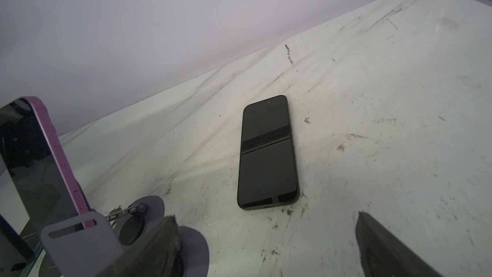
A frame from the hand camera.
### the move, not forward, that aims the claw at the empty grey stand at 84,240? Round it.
12 centimetres left, then 5 centimetres down

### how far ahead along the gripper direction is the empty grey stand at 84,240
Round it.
2 centimetres

